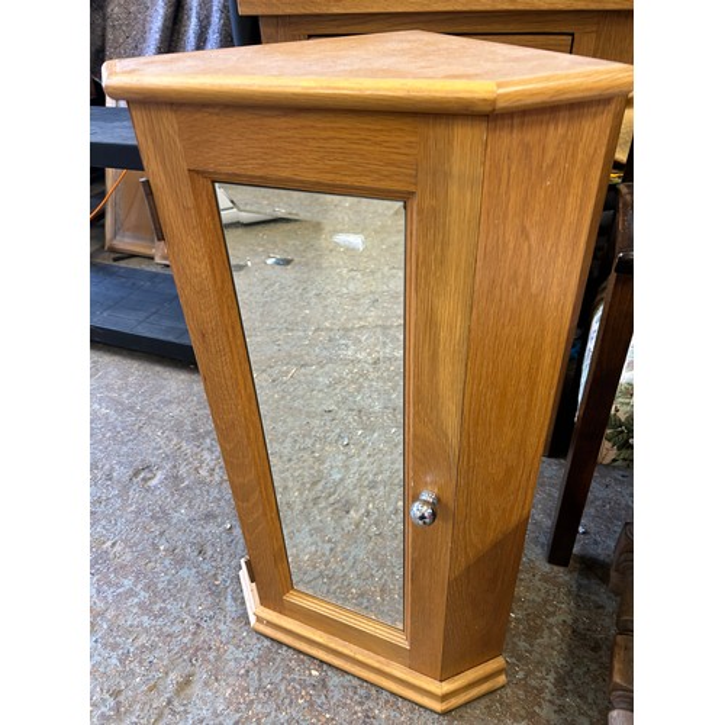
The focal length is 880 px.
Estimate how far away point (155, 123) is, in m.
0.912
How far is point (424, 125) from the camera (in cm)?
80.9
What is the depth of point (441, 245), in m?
0.869
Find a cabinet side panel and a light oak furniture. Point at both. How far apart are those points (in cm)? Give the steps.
Cabinet side panel: at (518, 347), depth ≈ 94.8 cm
Light oak furniture: at (458, 309), depth ≈ 90.3 cm
Gap across the image ≈ 7.8 cm
Depth gap = 94.8 - 90.3 = 4.5 cm
Straight-line distance = sqrt(gap across the image^2 + depth gap^2) = sqrt(7.8^2 + 4.5^2) = 9.0 cm
